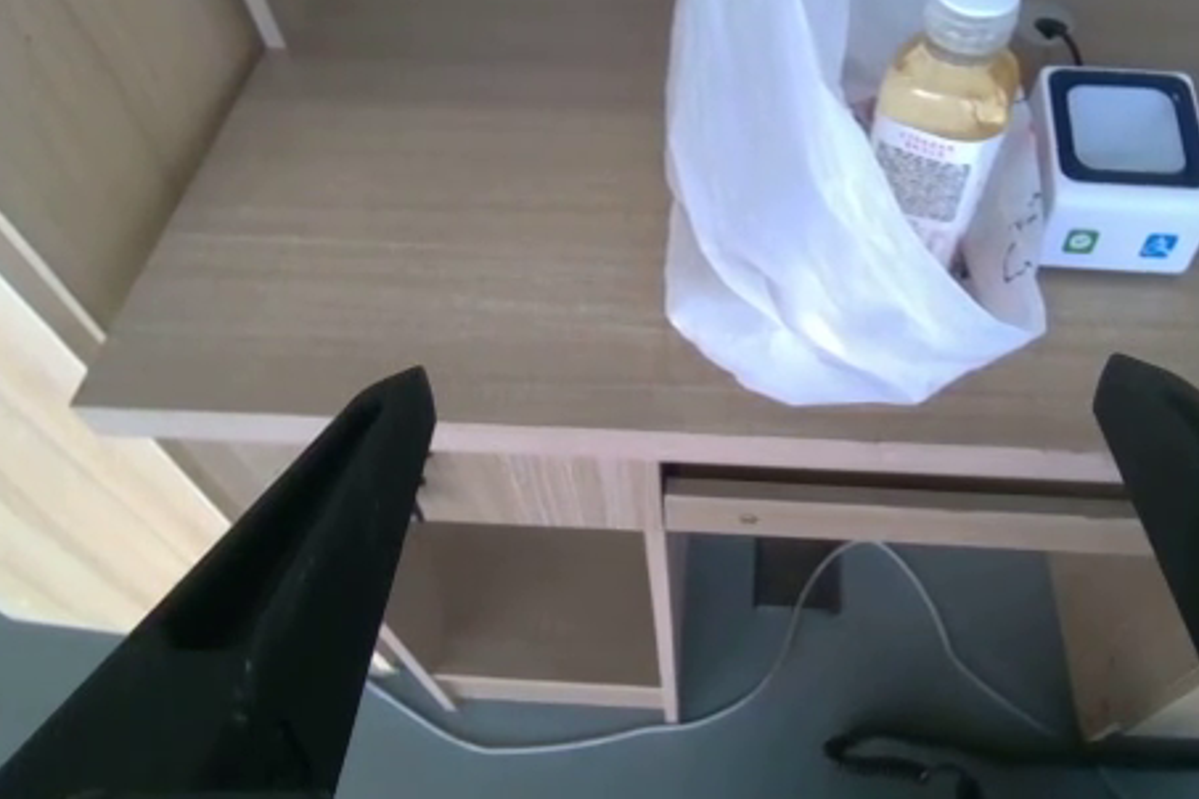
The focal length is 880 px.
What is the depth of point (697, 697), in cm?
105.1
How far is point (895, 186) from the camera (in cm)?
42.4
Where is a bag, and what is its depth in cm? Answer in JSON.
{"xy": [819, 302], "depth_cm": 39.4}
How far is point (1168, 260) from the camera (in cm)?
49.1
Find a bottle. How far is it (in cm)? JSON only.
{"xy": [954, 80], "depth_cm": 38.0}
